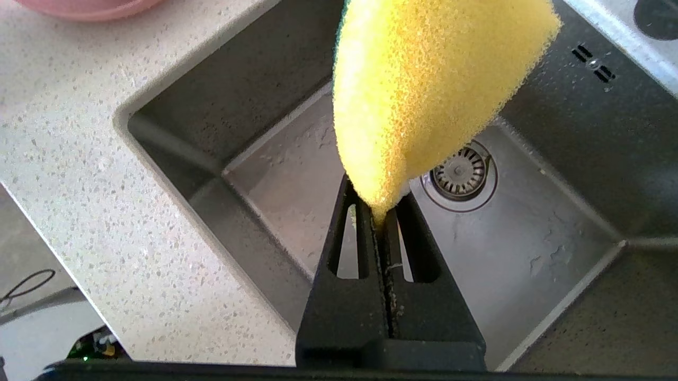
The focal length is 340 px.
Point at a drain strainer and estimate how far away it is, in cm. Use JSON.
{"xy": [457, 175], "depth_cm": 53.0}
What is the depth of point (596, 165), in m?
0.448
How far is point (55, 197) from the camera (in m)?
0.290
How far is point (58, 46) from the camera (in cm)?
31.4
